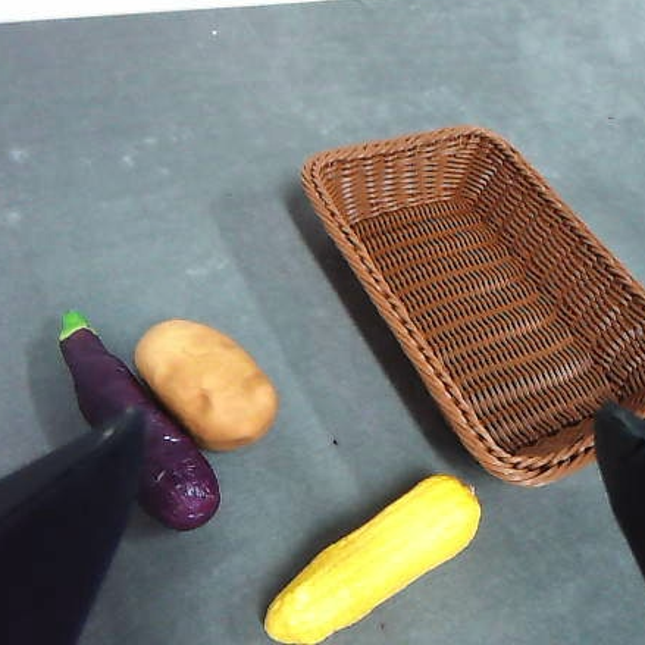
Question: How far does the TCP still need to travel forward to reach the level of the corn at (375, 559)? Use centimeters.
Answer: 16.4 cm

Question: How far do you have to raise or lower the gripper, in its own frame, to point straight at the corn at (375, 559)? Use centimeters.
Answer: down: 18.0 cm

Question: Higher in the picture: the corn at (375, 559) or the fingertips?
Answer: the fingertips

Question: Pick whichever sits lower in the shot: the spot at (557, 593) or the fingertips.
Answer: the spot at (557, 593)

